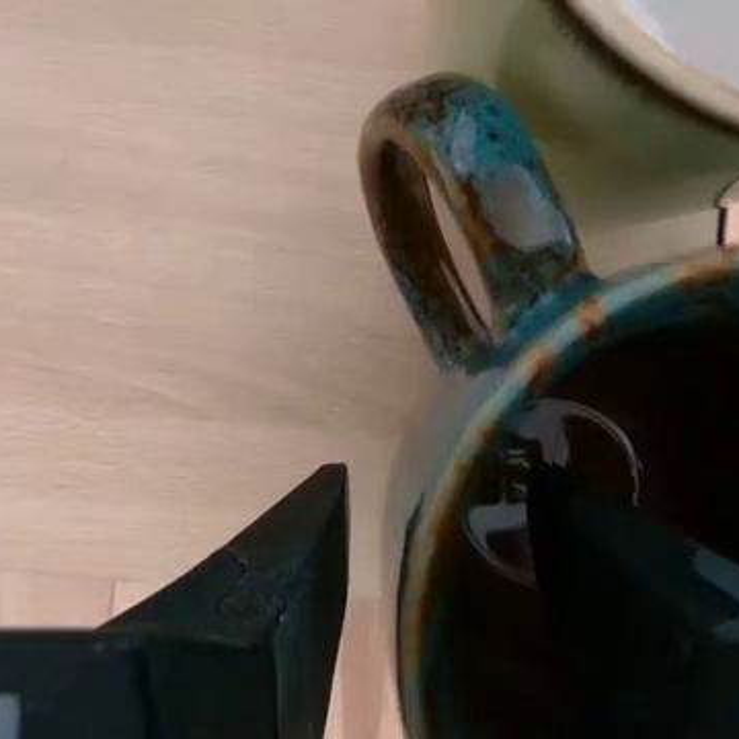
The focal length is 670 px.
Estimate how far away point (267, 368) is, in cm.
19.1
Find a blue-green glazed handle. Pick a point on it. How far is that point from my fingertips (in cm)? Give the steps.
Where the fingertips would meet: pixel (448, 488), depth ≈ 10.9 cm
Blue-green glazed handle: pixel (462, 206), depth ≈ 9.1 cm
Forward = object depth − fingertip depth = 9.1 − 10.9 = -1.8 cm
Right of the fingertips ≈ 0.0 cm
Down from the fingertips ≈ -4.1 cm
Total distance = √(forward² + right² + down²) = √((-1.8)² + 0.0² + (-4.1)²) = 4.5 cm
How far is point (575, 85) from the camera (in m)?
0.092
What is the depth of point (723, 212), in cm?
20.0
